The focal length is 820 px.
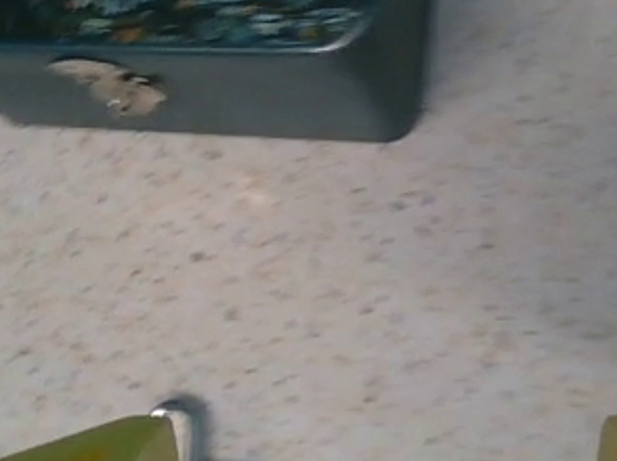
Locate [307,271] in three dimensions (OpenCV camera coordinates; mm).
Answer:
(0, 13, 272)

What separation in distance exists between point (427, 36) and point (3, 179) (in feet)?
0.556

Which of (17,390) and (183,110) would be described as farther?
(17,390)

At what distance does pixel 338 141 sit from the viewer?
0.918 feet

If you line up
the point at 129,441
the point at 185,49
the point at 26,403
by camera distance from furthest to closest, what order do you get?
the point at 26,403 → the point at 185,49 → the point at 129,441

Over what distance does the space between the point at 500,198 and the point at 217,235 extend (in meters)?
0.097

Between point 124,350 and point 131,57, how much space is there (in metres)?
0.107

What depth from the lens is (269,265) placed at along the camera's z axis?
27.7 cm

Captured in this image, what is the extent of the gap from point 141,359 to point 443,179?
117 millimetres

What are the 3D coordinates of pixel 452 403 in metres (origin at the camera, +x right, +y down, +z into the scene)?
(0.043, 0.051, 0.247)

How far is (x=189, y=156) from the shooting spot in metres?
0.297

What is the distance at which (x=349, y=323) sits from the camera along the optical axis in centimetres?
26.3

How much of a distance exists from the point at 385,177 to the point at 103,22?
0.331 feet

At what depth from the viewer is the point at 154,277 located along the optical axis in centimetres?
28.9

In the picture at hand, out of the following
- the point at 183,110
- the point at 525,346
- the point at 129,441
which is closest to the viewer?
the point at 129,441

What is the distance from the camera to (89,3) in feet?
0.760

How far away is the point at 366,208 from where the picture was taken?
0.888ft

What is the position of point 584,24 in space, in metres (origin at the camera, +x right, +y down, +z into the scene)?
(0.092, -0.068, 0.261)

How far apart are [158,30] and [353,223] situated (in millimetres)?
90

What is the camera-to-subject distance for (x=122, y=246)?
29.6 cm

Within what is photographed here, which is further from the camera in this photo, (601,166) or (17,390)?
(17,390)

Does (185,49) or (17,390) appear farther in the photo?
(17,390)

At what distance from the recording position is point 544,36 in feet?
0.868
